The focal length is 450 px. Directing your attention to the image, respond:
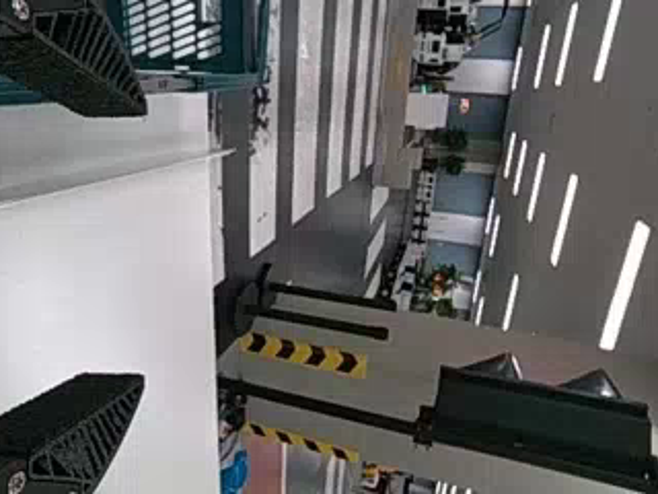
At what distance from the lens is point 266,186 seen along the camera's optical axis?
2.814m

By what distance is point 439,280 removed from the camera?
1152.5 cm

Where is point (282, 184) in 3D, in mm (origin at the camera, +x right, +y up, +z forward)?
(-322, 434, 3076)

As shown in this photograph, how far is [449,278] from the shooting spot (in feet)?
38.320

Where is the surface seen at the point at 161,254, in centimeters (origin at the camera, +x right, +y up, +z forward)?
(-21.6, -0.9, 56.7)

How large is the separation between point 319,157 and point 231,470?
2.485 metres

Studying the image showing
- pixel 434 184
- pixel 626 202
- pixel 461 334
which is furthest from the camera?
pixel 434 184

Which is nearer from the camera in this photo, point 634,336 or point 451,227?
point 634,336

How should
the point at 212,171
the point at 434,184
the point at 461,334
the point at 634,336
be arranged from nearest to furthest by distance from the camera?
the point at 212,171 < the point at 461,334 < the point at 634,336 < the point at 434,184

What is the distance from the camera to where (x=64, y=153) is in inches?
15.71

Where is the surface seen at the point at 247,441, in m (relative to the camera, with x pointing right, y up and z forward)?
(-0.540, -1.291, 2.938)

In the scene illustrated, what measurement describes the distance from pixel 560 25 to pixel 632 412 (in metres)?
8.617

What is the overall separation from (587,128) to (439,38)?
3613 millimetres

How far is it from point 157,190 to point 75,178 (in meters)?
0.147

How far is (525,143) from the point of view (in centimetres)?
991.5

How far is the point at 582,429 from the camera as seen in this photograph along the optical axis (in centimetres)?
162.5

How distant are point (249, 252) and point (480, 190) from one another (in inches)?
526.68

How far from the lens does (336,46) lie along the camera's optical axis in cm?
379.9

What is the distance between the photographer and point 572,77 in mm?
6771

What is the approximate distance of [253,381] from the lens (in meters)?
2.792

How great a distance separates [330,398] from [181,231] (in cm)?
226.9

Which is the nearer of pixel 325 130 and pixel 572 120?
pixel 325 130
